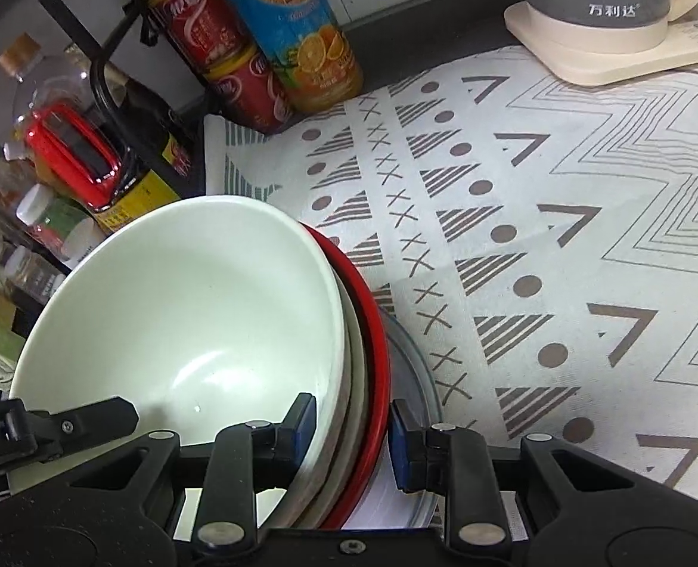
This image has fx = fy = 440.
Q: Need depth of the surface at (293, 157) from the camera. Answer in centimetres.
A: It's 39.6 cm away.
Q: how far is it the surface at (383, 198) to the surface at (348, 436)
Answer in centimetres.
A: It comes to 24.3 cm.
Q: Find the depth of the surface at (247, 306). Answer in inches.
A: 7.2 in from the camera.
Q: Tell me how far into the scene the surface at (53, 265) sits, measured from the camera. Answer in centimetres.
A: Around 40.5 cm.
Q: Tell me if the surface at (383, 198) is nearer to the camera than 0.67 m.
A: Yep.
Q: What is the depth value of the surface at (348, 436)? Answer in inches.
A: Depth: 4.4 in.
